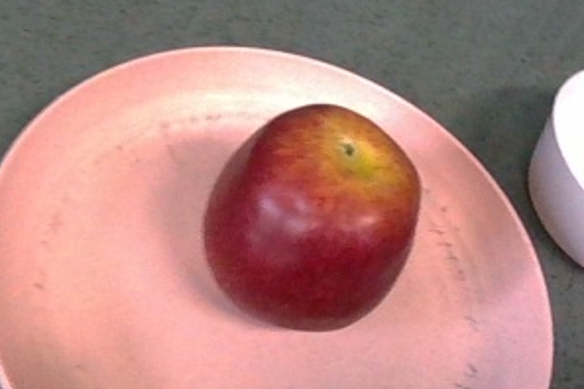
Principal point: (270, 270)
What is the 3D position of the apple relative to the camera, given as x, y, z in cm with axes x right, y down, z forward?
[1.4, -2.0, 25.8]
